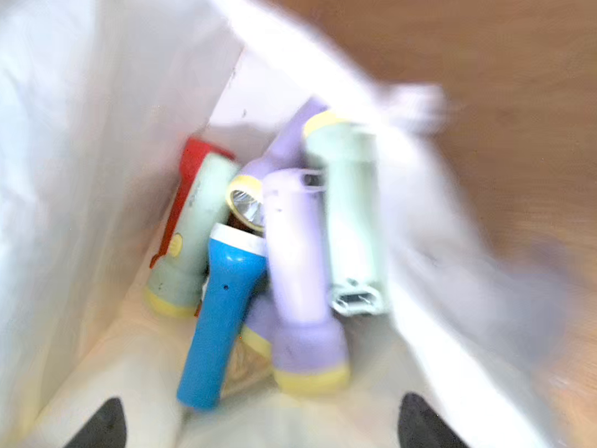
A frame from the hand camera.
Going to the pale green flashlight at pixel 348,209 and then back again, does the gripper move leftward first, in the camera's view?
A) yes B) no
Answer:
B
False or true: from the camera, it is false that the pale green flashlight at pixel 348,209 is left of the red flashlight at pixel 196,163?
A) false B) true
Answer:
B
From the camera's view, to catch the red flashlight at pixel 196,163 before it topples sideways into the lilac flashlight at pixel 296,266, put the support on its left or right side?
A) right B) left
Answer:
A
In a top-to-bottom list of what's in the photo, would the blue flashlight at pixel 221,313 be placed ahead of the pale green flashlight at pixel 348,209?
A) no B) yes
Answer:
A
